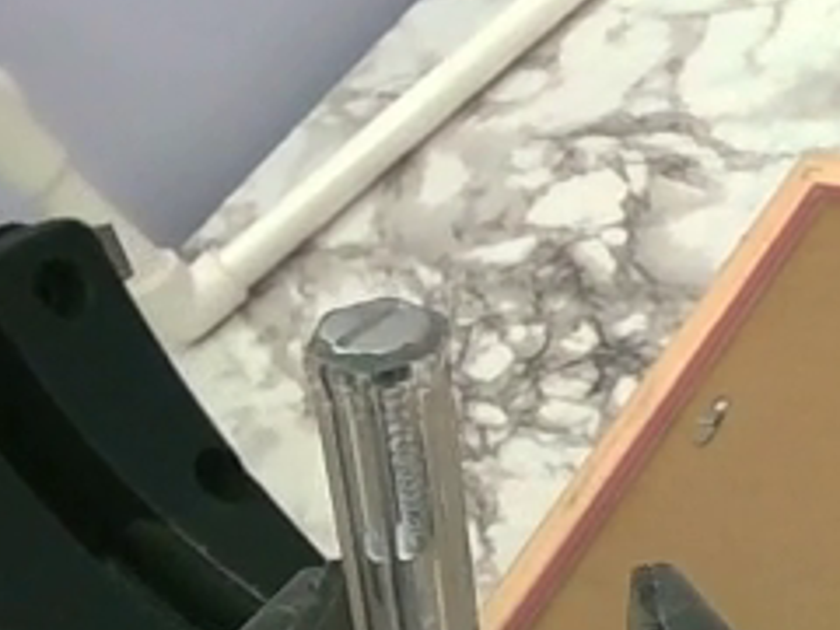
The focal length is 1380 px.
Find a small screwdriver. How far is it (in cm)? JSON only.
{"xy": [379, 369], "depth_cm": 12.7}
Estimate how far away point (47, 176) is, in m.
0.654
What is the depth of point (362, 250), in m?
0.721
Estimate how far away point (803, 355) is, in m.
0.510
